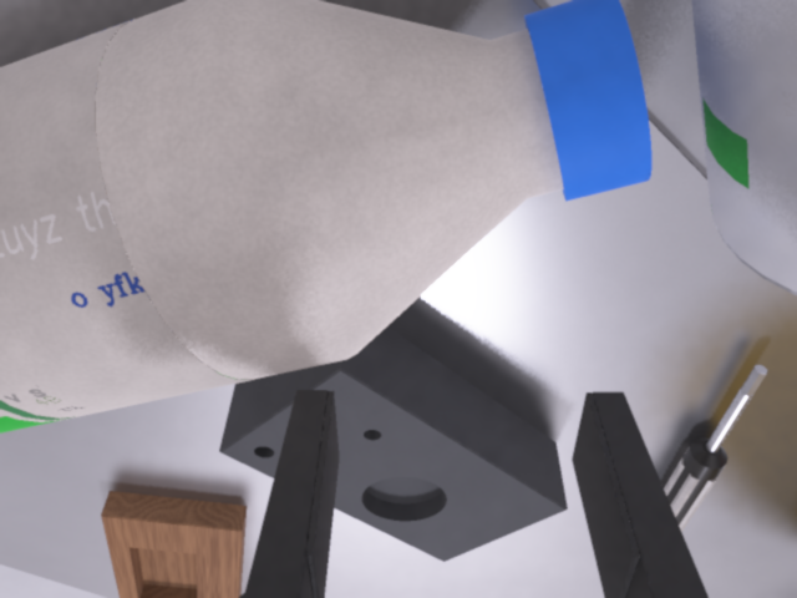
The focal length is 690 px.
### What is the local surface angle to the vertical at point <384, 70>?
24 deg

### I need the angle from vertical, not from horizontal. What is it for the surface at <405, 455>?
90 deg

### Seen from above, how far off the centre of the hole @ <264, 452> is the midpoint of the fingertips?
71 millimetres

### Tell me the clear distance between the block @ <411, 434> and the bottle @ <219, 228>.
26 millimetres

